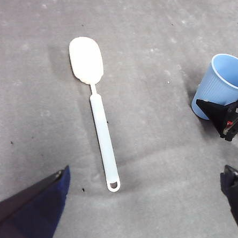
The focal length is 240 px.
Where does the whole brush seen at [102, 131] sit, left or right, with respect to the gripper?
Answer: Left
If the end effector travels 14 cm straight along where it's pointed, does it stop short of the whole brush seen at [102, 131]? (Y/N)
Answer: Y
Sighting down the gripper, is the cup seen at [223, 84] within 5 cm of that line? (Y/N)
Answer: N
